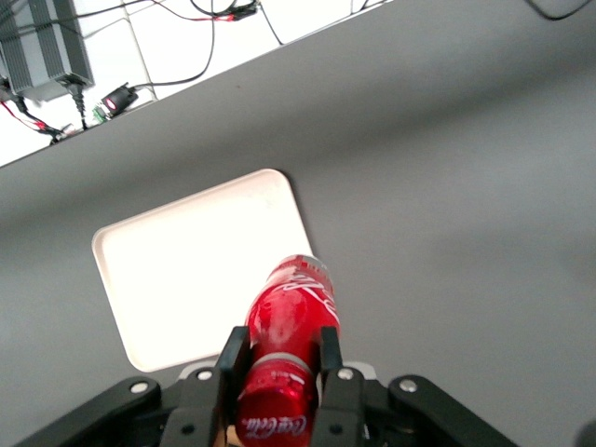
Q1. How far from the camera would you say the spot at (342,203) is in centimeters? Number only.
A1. 55.7

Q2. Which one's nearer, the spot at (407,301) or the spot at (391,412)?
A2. spot at (391,412)

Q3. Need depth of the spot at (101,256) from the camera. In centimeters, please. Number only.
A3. 62.8

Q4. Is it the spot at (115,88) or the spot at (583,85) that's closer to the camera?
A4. spot at (583,85)

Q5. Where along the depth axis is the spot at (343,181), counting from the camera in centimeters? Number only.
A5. 55.5

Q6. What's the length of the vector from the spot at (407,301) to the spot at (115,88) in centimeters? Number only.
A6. 60.4

